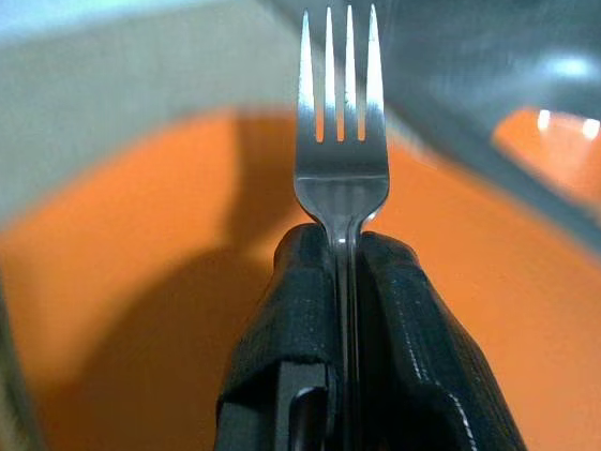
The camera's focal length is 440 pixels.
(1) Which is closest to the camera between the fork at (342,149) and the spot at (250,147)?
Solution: That's the fork at (342,149).
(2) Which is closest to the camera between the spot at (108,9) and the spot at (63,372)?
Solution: That's the spot at (63,372).
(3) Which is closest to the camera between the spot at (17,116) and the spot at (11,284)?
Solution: That's the spot at (11,284).
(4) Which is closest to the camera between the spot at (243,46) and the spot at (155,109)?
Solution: That's the spot at (155,109).
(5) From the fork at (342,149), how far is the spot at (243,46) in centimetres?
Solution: About 14.0 cm apart.
